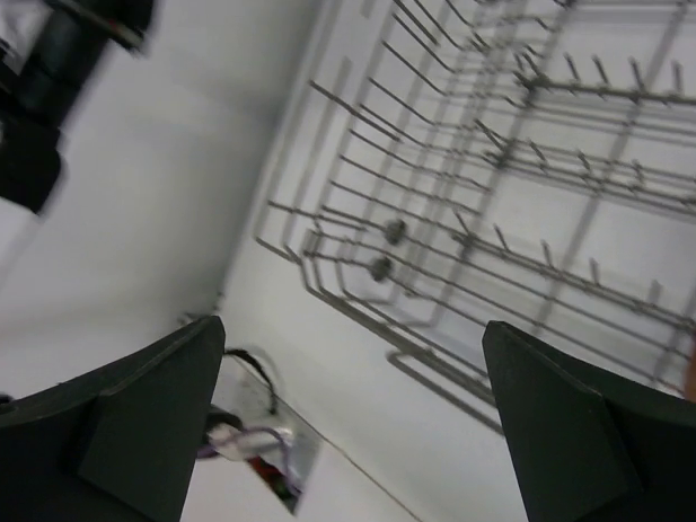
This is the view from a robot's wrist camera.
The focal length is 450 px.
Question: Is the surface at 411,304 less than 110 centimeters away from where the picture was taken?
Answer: yes

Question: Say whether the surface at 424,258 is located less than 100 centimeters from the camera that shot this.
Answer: yes

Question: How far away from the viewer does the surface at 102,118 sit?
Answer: 70.7 centimeters

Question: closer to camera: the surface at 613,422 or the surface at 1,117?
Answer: the surface at 613,422

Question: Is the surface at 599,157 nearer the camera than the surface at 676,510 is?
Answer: no

